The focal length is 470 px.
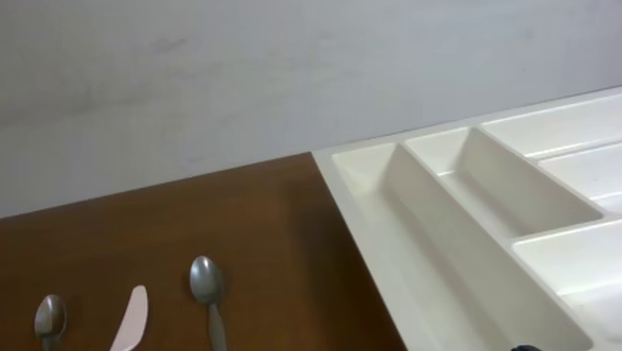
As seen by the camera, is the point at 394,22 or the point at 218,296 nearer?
the point at 218,296

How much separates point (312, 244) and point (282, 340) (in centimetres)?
11.9

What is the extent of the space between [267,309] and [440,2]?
1.461 feet

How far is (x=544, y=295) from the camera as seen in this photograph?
0.281m

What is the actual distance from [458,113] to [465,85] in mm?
38

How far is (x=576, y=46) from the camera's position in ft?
2.179

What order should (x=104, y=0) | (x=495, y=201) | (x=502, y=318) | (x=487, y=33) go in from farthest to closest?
(x=487, y=33)
(x=104, y=0)
(x=495, y=201)
(x=502, y=318)

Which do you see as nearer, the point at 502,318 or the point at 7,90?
the point at 502,318

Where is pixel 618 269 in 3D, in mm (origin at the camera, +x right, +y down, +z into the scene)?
(219, 67, 340)

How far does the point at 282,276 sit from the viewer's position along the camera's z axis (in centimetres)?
39.7

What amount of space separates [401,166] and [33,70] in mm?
437

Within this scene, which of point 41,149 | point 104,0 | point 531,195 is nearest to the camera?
point 531,195

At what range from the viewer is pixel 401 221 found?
45.9 cm

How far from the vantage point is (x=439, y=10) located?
0.608m

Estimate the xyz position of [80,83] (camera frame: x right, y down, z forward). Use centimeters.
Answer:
(-27.7, -11.1, 55.4)

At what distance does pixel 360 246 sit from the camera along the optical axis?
13.62 inches

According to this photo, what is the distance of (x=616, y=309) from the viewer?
32.1 centimetres

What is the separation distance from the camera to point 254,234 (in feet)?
1.519

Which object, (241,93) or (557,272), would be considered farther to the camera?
(241,93)

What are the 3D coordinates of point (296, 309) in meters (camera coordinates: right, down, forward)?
(-0.012, 0.105, 0.359)

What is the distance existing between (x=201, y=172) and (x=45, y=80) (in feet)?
0.707

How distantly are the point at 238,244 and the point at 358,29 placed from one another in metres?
0.314

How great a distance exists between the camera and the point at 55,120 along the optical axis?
0.564 metres
